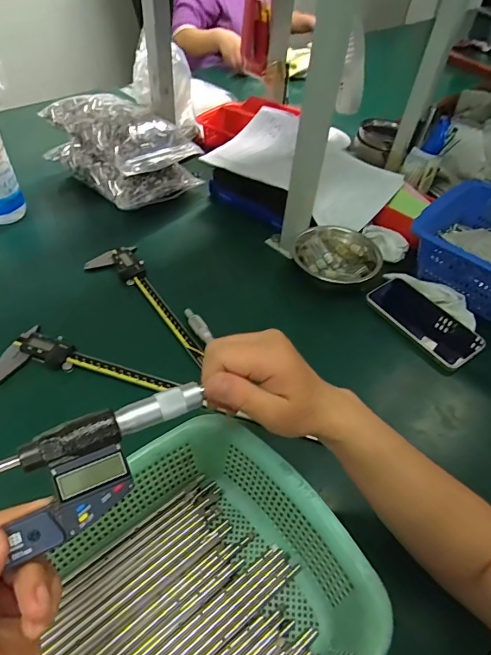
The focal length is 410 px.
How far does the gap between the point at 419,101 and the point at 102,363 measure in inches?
26.31

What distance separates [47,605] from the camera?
0.20 meters

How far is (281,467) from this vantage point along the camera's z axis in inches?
13.10

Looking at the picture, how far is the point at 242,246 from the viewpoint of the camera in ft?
2.33

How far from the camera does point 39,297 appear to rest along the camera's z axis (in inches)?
27.07

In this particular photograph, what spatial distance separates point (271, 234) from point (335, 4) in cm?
101.5

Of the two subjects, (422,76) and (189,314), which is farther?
(422,76)

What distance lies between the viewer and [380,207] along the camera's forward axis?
2.225ft

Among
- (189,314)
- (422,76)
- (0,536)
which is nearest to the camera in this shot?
(0,536)

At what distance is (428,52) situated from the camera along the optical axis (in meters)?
0.66

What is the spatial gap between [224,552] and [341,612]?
0.342ft

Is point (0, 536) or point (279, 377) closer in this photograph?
point (0, 536)

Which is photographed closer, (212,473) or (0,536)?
(0,536)

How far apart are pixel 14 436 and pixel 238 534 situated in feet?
1.07

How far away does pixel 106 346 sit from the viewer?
705 mm

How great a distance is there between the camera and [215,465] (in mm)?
397

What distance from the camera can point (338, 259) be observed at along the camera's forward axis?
61.2cm

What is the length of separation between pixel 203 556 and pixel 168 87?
70.4 cm

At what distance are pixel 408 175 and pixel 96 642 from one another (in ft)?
2.61

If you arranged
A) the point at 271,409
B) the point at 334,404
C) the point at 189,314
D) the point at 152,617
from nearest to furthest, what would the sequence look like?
the point at 271,409 → the point at 334,404 → the point at 152,617 → the point at 189,314

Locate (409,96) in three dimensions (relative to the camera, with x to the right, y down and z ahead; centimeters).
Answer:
(29.1, -40.9, 72.3)

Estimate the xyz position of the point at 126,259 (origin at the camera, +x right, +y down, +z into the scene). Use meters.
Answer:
(-0.179, -0.101, 0.612)

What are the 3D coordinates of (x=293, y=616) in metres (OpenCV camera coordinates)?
(0.038, 0.231, 0.325)
